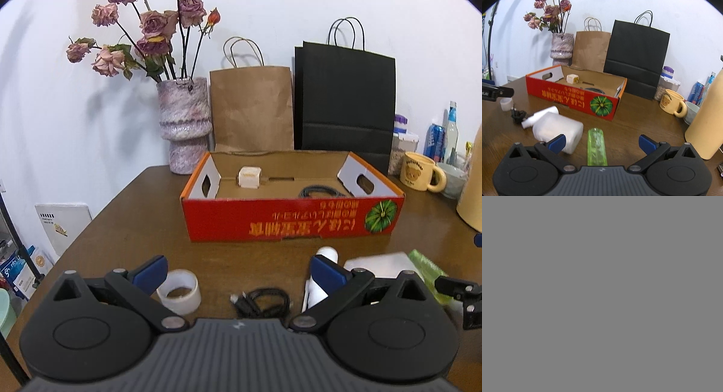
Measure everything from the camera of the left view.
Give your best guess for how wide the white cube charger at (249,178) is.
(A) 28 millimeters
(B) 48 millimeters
B
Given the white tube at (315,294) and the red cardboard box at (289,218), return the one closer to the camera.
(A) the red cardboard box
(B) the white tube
B
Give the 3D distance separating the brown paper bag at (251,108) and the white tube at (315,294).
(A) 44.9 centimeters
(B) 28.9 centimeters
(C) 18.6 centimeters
A
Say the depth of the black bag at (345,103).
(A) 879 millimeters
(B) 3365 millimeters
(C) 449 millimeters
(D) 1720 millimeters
C
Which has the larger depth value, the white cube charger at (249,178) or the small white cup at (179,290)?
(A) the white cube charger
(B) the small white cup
A
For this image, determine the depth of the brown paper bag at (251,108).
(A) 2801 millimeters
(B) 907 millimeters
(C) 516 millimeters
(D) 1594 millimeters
C
